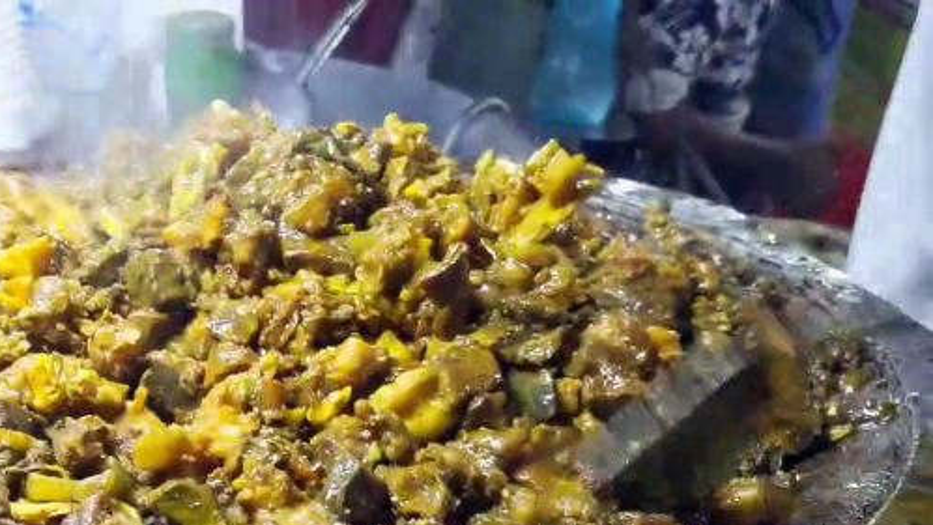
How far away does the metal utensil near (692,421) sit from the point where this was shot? About 101.3 cm
